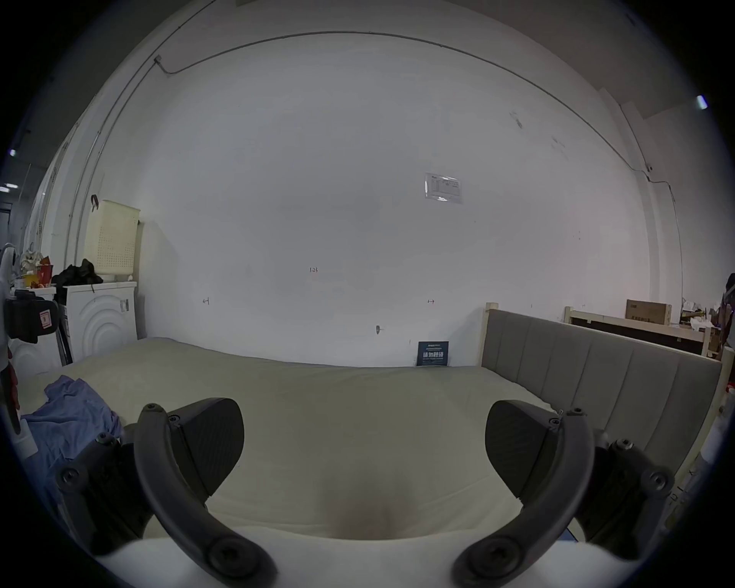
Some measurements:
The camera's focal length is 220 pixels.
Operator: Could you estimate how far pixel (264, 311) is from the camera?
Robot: 103.9 cm.
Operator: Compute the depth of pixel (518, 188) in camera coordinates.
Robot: 111.5 cm.
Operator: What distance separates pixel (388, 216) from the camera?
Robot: 106.4 cm.
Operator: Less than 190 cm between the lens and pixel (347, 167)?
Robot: Yes.
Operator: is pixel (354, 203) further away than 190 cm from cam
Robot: No.
